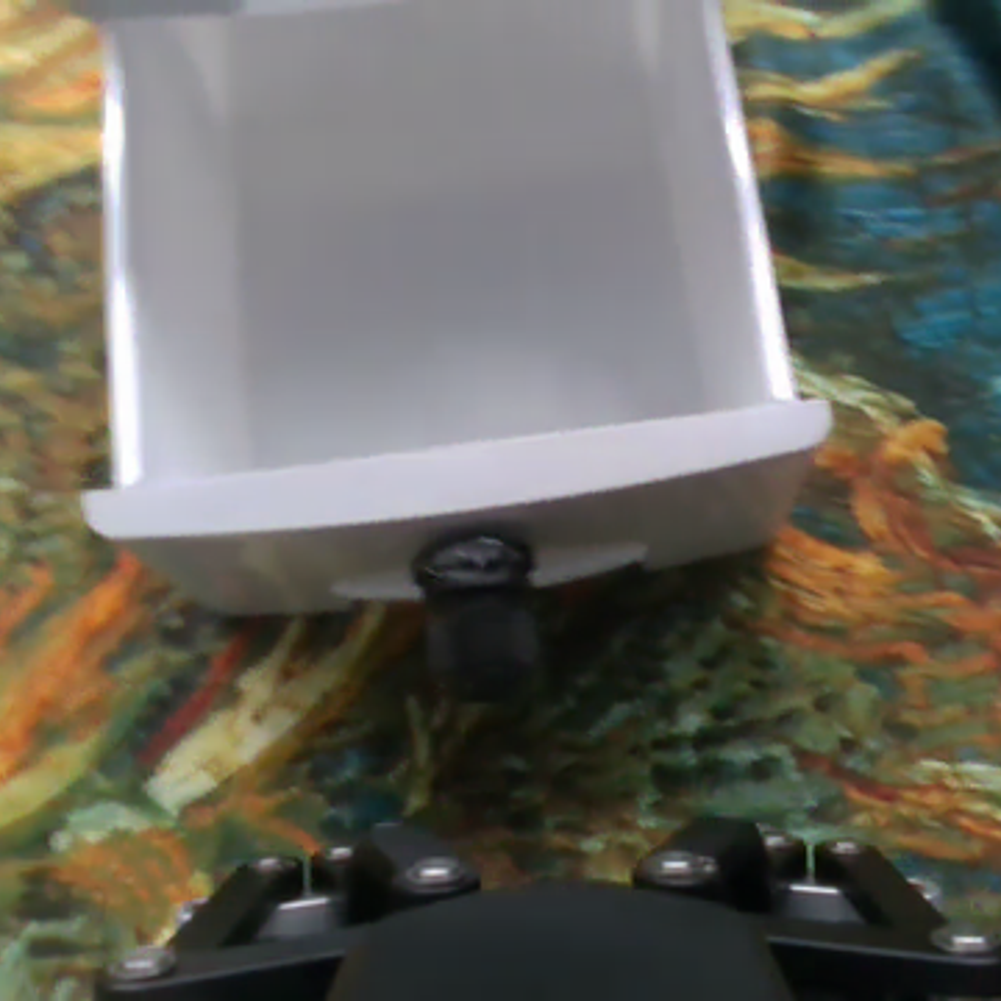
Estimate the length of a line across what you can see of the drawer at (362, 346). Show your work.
Actual size ≈ 15.8 cm
Edge pixels: (109, 346), (785, 346)
Size in the image = 785 - 109 = 676 px
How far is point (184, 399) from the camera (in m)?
0.324
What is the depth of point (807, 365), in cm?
38.8
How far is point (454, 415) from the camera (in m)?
0.380
